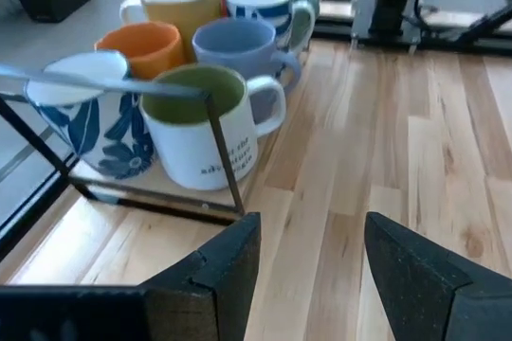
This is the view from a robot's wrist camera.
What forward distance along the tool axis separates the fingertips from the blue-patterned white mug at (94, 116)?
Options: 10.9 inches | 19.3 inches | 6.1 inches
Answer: 6.1 inches
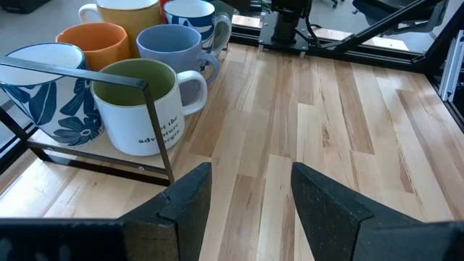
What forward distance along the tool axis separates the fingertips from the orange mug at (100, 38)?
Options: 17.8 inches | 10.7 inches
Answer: 10.7 inches
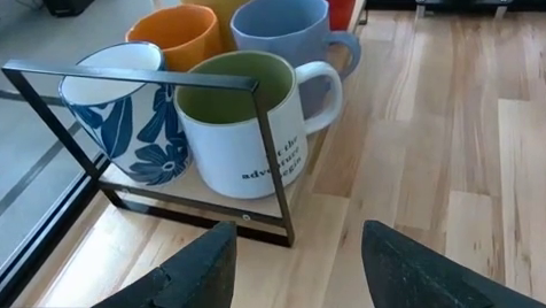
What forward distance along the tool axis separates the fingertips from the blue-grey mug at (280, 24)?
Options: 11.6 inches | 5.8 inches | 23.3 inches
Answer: 11.6 inches
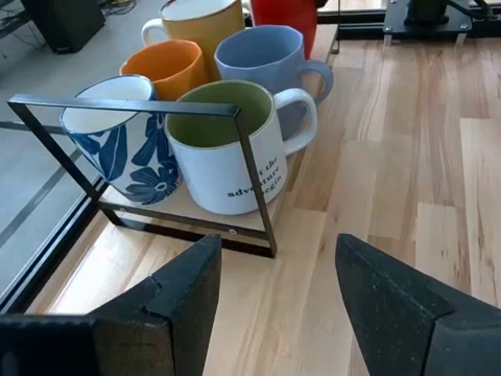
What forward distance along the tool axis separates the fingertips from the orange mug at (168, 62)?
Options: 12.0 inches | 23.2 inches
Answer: 12.0 inches
